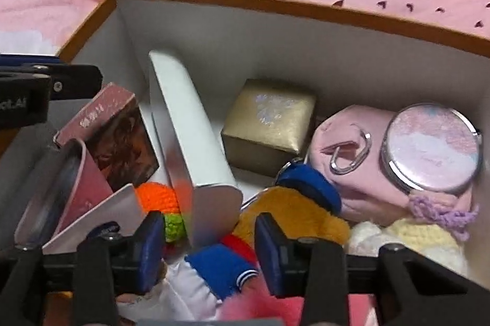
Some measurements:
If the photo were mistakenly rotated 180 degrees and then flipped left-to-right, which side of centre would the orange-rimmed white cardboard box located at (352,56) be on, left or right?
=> right
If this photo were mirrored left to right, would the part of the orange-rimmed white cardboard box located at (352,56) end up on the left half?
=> yes
